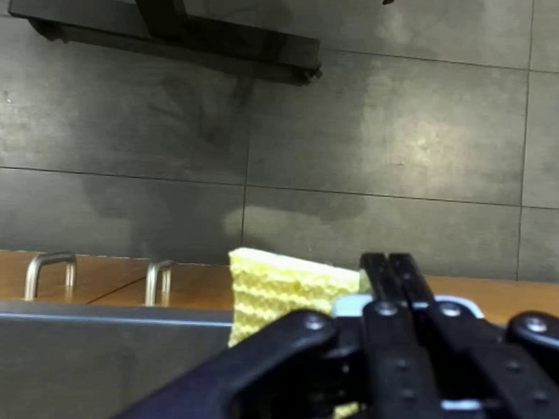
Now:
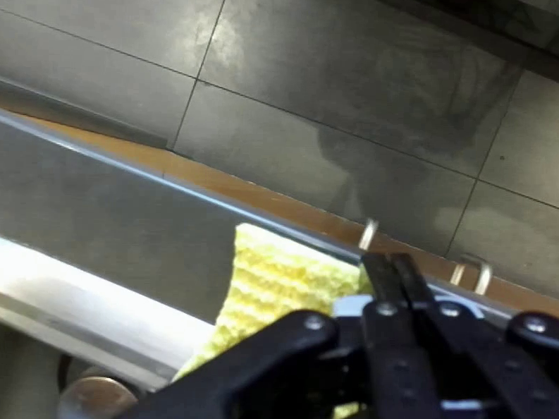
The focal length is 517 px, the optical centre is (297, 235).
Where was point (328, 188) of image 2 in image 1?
[111, 233]
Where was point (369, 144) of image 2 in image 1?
[137, 180]
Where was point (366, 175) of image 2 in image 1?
[143, 210]
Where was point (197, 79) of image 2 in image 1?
out of view
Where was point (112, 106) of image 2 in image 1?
out of view
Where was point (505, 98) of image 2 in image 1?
[246, 108]
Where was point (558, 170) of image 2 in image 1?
[310, 158]
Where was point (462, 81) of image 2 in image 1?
[204, 102]
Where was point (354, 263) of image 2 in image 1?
moved
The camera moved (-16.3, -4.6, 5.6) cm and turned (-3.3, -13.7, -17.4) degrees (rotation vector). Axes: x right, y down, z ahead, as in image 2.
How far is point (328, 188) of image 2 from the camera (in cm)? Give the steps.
In image 1: (111, 233)
Lens distortion: small
Corrected for the turn = (111, 233) rotated by (3.3, 13.7, 17.4) degrees = (253, 170)
Shift in x = 253 - 328 = -75 px
Pixels from centre = 253 - 297 = -44 px
Depth = (focal length * move right - pixels from centre * move ahead) / shift = (517 * (-16.3) - (-44) * 5.6) / (-75) = (-8427.1 - (-246.4)) / (-75) = -8180.7 / (-75) = 109.1 cm
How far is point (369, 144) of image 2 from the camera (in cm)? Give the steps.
In image 1: (137, 180)
Lens distortion: small
Corrected for the turn = (137, 180) rotated by (3.3, 13.7, 17.4) degrees = (290, 127)
Shift in x = 290 - 369 = -79 px
Pixels from centre = 290 - 297 = -7 px
Depth = (focal length * move right - pixels from centre * move ahead) / shift = (517 * (-16.3) - (-7) * 5.6) / (-79) = (-8427.1 - (-39.2)) / (-79) = -8387.9 / (-79) = 106.2 cm
